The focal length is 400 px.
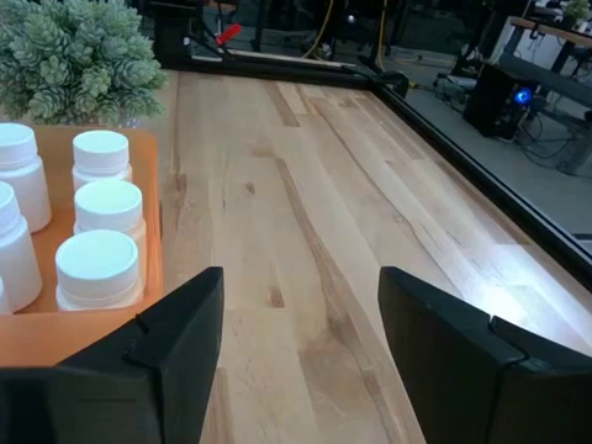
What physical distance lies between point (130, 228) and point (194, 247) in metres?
0.096

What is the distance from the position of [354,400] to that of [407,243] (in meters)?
0.175

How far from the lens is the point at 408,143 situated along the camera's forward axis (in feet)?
1.887

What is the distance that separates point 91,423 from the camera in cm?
3.9

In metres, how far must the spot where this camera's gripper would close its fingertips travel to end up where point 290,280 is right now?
0.191

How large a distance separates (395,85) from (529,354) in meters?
0.759

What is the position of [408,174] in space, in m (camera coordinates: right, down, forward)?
(0.134, -0.057, 0.490)

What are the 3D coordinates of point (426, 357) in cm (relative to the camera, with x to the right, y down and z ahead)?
(2.7, 2.8, 8.4)

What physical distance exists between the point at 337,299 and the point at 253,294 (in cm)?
6.1

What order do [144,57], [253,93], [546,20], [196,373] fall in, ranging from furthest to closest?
[546,20]
[253,93]
[144,57]
[196,373]

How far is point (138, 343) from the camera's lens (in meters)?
0.063

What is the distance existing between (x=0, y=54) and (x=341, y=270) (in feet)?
1.017

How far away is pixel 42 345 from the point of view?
15.7 cm

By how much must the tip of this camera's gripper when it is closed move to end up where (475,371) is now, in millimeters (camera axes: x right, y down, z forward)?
(26, 7, -41)

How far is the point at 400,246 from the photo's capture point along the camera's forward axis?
36.3 centimetres

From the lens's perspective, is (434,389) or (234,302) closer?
(434,389)

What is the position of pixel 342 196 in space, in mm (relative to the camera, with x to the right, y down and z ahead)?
(47, -26, 415)

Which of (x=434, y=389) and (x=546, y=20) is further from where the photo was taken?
(x=546, y=20)

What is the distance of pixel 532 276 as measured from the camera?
36.2 centimetres

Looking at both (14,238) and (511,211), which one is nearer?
(14,238)

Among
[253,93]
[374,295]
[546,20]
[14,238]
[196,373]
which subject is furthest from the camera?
[546,20]

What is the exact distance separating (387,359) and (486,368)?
8.01 inches

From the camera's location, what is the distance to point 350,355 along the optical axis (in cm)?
25.4

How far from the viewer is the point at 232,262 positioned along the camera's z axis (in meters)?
0.303

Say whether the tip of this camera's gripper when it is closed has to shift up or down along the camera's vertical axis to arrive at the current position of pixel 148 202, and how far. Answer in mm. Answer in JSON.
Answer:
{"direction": "up", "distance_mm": 30}

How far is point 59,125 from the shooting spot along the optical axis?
1.022 feet

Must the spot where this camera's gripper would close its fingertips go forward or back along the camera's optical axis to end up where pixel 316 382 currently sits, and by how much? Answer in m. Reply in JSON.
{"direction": "forward", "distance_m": 0.124}
